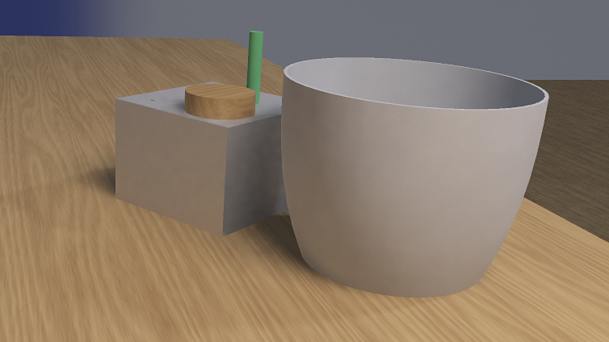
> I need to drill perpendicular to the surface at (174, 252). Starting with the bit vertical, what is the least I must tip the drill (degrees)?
0
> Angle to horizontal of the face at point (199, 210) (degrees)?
90
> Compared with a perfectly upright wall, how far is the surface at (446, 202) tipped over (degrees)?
7
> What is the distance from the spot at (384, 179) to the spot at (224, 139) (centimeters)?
13
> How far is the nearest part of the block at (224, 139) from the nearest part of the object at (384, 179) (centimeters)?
2
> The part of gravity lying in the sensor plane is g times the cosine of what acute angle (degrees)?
17
